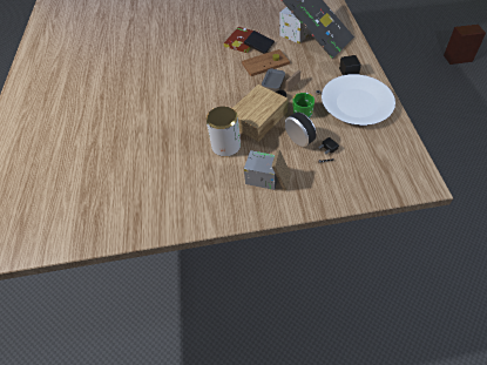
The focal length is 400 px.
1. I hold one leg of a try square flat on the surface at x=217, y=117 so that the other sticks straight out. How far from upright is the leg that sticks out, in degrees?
0
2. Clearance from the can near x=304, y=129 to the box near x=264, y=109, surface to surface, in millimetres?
40
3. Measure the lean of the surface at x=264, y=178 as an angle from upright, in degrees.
1
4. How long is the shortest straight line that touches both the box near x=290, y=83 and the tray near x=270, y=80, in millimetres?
17
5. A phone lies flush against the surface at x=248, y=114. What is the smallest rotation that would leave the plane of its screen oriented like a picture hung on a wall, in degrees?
89
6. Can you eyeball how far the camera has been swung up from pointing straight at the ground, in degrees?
35
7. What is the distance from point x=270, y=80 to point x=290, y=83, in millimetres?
70
